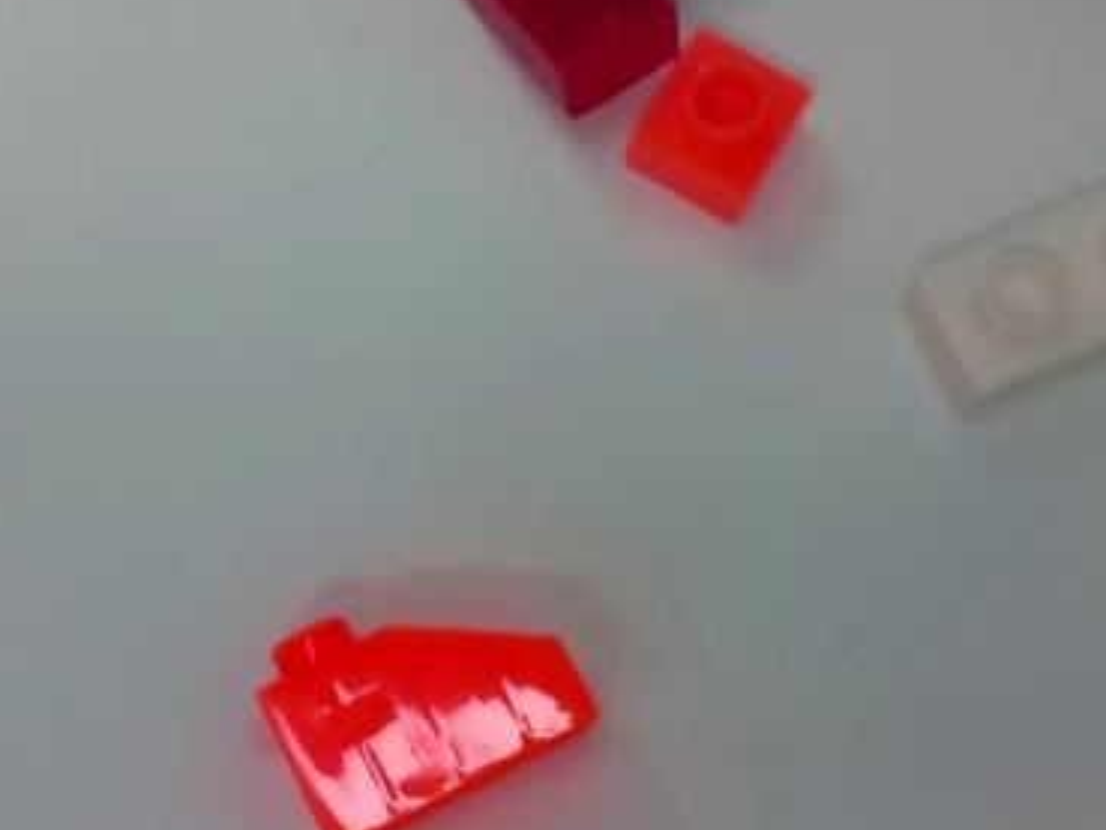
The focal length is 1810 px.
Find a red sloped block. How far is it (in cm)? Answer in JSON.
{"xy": [424, 726], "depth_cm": 19.4}
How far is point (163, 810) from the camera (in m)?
0.201
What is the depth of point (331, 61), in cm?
21.9
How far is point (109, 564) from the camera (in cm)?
20.7
